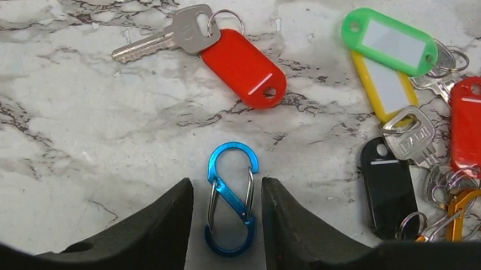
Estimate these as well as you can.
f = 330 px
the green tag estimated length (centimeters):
5
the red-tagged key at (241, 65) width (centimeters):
2
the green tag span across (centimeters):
2
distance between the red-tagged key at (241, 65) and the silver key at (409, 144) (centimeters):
9
